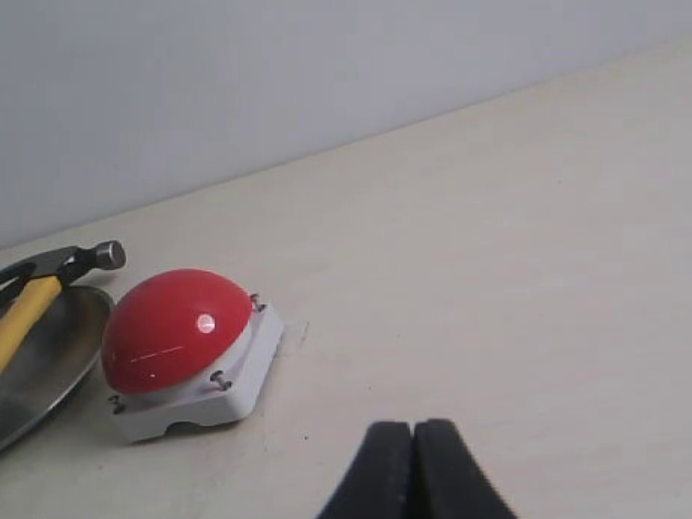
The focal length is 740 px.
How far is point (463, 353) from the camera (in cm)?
41.2
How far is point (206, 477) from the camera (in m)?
0.403
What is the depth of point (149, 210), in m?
0.746
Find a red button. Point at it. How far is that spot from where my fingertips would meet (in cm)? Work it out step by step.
Where the fingertips would meet: at (414, 477), depth ≈ 12.0 cm
Red button: at (174, 324), depth ≈ 42.0 cm
Ahead = object depth - fingertip depth = 42.0 - 12.0 = 30.0 cm
Right of the fingertips ≈ -13.2 cm
Down from the fingertips ≈ -0.3 cm
Distance = √(ahead² + right² + down²) = √(30.0² + (-13.2)² + (-0.3)²) = 32.8 cm
